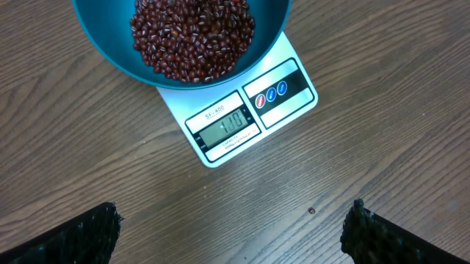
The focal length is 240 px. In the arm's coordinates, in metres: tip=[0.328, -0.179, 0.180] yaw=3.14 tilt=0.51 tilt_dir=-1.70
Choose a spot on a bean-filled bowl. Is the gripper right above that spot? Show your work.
Bean-filled bowl: at (183, 44)
Where the gripper would land: (224, 168)
Error right in the image ~ -0.040 m
Error up in the image ~ 0.122 m
Image right, in the arm's axes = (cos(yaw), sin(yaw)) = (cos(3.14), sin(3.14)) = (-1.000, 0.002)
Image up, in the arm's axes = (-sin(yaw), cos(yaw)) = (-0.002, -1.000)
Move = error right * image right + error up * image up = -0.040 * (-1.000, 0.002) + 0.122 * (-0.002, -1.000) = (0.040, -0.122) m
Goal = tip + move = (0.328, -0.179) + (0.040, -0.122) = (0.368, -0.301) m
Length of the move = sqrt(0.040**2 + (-0.122)**2) = 0.128 m
Lined up (within 0.02 m)? 0.128 >= 0.02, so no
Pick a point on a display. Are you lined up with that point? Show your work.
Display: at (225, 127)
Where the gripper would land: (224, 168)
Error right in the image ~ 0.000 m
Error up in the image ~ 0.047 m
Image right, in the arm's axes = (cos(yaw), sin(yaw)) = (cos(3.14), sin(3.14)) = (-1.000, 0.002)
Image up, in the arm's axes = (-sin(yaw), cos(yaw)) = (-0.002, -1.000)
Move = error right * image right + error up * image up = 0.000 * (-1.000, 0.002) + 0.047 * (-0.002, -1.000) = (0.000, -0.047) m
Goal = tip + move = (0.328, -0.179) + (0.000, -0.047) = (0.328, -0.226) m
Length of the move = sqrt(0.000**2 + (-0.047)**2) = 0.047 m
Lined up (within 0.02 m)? 0.047 >= 0.02, so no
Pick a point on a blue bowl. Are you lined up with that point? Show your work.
Blue bowl: at (105, 15)
Where the gripper would land: (224, 168)
Error right in the image ~ -0.107 m
Error up in the image ~ 0.140 m
Image right, in the arm's axes = (cos(yaw), sin(yaw)) = (cos(3.14), sin(3.14)) = (-1.000, 0.002)
Image up, in the arm's axes = (-sin(yaw), cos(yaw)) = (-0.002, -1.000)
Move = error right * image right + error up * image up = -0.107 * (-1.000, 0.002) + 0.140 * (-0.002, -1.000) = (0.107, -0.140) m
Goal = tip + move = (0.328, -0.179) + (0.107, -0.140) = (0.435, -0.319) m
Length of the move = sqrt(0.107**2 + (-0.140)**2) = 0.176 m
Lined up (within 0.02 m)? 0.176 >= 0.02, so no
